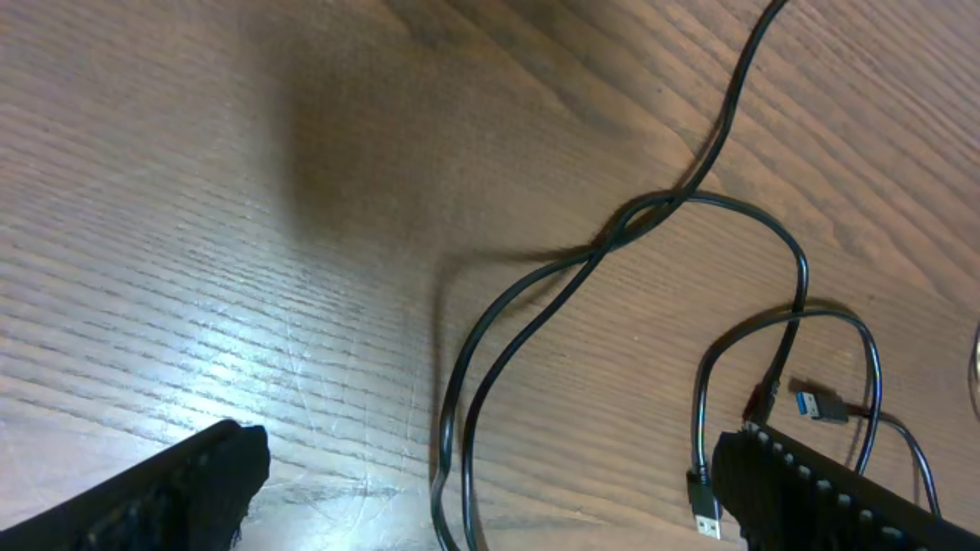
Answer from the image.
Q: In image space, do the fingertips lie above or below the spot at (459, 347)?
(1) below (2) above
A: 1
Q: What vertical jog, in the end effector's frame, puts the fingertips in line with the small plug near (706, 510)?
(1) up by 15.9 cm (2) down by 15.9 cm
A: 2
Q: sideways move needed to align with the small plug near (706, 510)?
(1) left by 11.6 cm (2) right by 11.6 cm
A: 2
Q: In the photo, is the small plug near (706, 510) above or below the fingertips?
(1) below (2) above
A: 1
